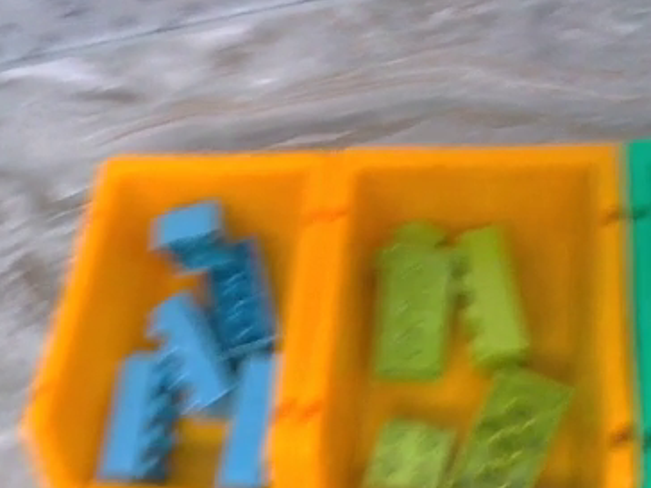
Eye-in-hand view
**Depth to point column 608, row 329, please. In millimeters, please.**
263mm

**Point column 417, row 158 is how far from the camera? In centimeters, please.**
31.5cm

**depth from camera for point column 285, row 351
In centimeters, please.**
28.2cm

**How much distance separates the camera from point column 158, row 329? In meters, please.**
0.351m

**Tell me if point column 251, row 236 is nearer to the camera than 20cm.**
no

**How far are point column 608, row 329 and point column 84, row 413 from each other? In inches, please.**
9.1in

